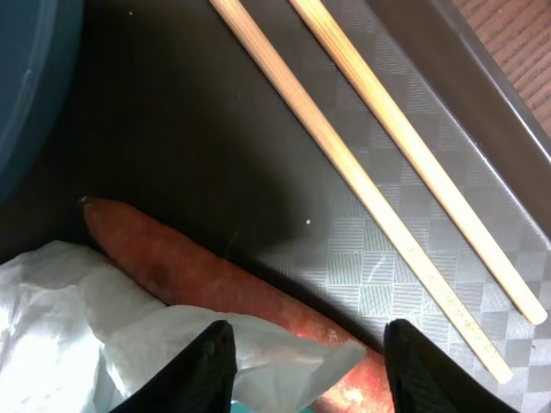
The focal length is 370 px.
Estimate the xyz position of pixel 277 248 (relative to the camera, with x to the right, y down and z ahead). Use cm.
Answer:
(0.1, 1.5, 13.1)

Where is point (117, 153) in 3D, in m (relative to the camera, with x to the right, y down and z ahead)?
(-0.050, -0.017, 0.125)

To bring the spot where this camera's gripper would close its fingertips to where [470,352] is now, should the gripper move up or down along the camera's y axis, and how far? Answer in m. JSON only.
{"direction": "down", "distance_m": 0.025}

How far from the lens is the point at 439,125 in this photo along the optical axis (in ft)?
0.407

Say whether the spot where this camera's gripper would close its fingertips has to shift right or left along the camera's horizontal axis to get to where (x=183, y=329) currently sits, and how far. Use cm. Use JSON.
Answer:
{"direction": "left", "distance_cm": 3.0}

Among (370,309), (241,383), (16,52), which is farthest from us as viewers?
(370,309)

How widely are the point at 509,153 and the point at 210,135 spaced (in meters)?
0.102

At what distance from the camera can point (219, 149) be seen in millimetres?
125

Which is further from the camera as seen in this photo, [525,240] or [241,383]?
[525,240]

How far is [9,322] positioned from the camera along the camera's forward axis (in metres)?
0.107

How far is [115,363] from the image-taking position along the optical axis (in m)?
0.093

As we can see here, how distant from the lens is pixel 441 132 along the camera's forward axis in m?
0.124

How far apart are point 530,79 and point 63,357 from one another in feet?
0.564

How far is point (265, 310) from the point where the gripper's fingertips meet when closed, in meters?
0.023

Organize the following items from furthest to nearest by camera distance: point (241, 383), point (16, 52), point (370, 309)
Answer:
1. point (370, 309)
2. point (16, 52)
3. point (241, 383)

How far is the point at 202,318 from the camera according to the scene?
0.096 meters

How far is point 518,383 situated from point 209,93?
16.6 centimetres

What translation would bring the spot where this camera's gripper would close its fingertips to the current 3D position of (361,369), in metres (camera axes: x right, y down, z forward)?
(0.019, 0.017, 0.019)

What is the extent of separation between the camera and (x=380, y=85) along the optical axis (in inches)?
4.68

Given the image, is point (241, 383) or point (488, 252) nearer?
point (241, 383)

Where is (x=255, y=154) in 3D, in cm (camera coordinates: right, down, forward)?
(-0.6, -1.7, 12.5)

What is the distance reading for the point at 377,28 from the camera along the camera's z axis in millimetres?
117

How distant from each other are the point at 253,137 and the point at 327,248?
0.046 meters

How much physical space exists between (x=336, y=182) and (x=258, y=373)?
6.6 cm

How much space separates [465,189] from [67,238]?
0.138 m

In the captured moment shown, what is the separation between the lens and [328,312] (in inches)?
5.35
